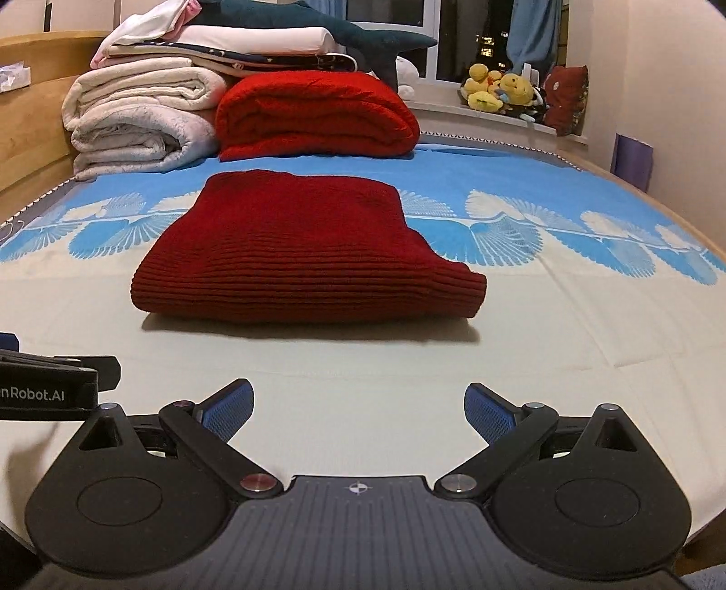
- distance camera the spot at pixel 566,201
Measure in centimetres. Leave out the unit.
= 72.8
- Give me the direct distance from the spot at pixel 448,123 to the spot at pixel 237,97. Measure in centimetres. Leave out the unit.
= 92.8
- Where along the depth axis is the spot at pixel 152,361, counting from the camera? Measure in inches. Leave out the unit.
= 10.7
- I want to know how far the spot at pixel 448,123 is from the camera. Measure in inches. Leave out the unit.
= 51.3
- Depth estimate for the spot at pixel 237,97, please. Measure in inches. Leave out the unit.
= 30.1
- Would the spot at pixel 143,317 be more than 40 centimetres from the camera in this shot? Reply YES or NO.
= NO
